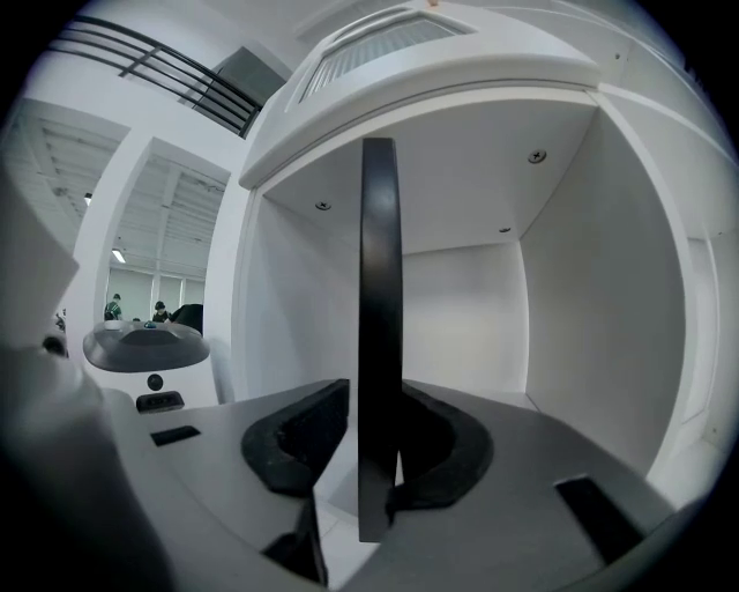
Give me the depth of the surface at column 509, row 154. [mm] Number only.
82

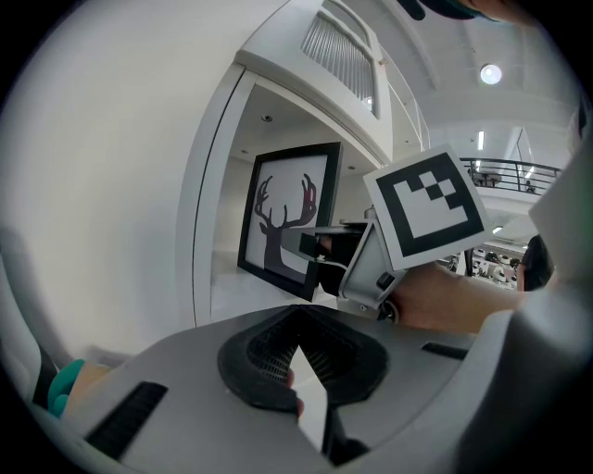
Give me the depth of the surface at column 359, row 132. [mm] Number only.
176

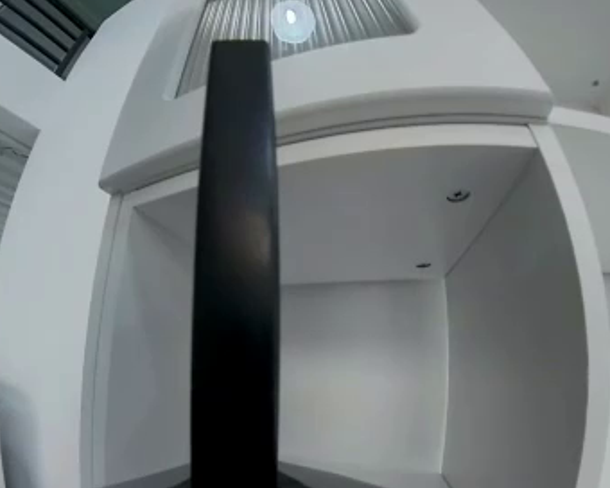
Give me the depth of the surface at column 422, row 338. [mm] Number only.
309

